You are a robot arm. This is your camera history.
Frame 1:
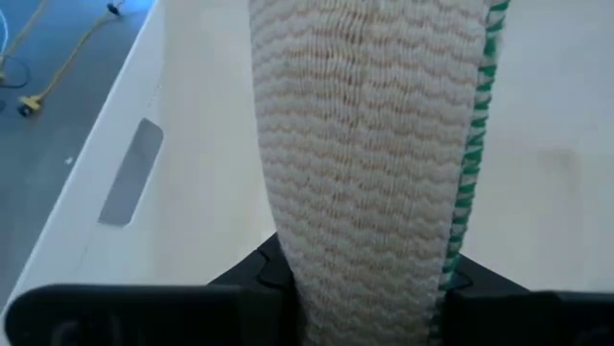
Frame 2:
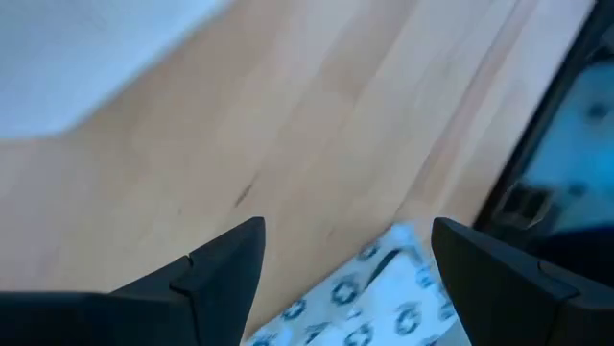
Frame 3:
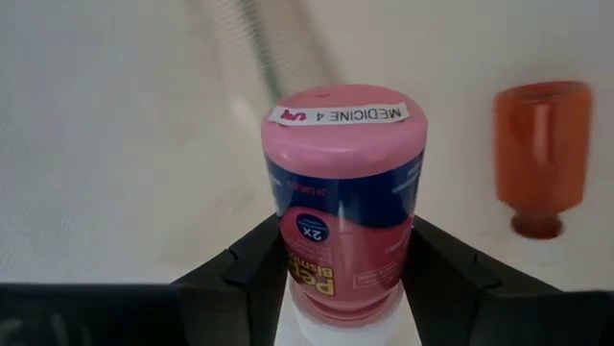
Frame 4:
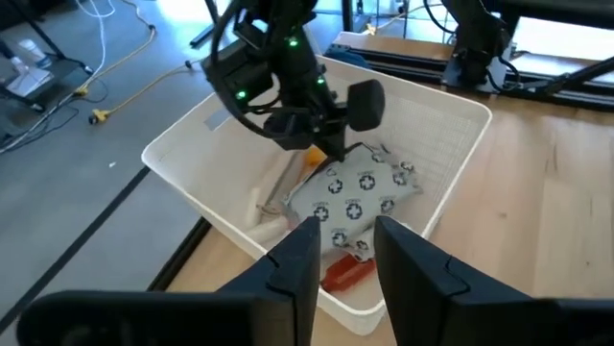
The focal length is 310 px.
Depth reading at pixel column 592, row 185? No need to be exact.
Estimated at 52 cm.
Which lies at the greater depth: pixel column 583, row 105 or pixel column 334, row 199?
Pixel column 583, row 105 is the farther one.
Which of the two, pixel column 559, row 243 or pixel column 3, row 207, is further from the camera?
That's pixel column 3, row 207.
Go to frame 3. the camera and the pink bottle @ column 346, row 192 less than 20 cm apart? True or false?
True
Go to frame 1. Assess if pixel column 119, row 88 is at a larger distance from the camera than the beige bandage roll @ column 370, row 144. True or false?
True
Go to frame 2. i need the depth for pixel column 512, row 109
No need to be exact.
Close to 33 cm.
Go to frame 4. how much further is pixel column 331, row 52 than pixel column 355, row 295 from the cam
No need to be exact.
It's 32 cm farther away.
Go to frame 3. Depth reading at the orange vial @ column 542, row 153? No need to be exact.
I'd say 17 cm.
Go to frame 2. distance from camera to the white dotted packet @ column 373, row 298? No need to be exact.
That's 24 cm.
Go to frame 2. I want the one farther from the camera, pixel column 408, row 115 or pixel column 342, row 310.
Pixel column 408, row 115 is farther.
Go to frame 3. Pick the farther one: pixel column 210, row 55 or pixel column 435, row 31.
Pixel column 210, row 55 is more distant.
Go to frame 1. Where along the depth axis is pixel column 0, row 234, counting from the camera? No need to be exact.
The depth is 158 cm.
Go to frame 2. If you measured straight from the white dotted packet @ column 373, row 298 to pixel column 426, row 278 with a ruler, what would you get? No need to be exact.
5 cm or so.
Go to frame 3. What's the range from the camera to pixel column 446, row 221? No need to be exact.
It's roughly 23 cm from the lens.
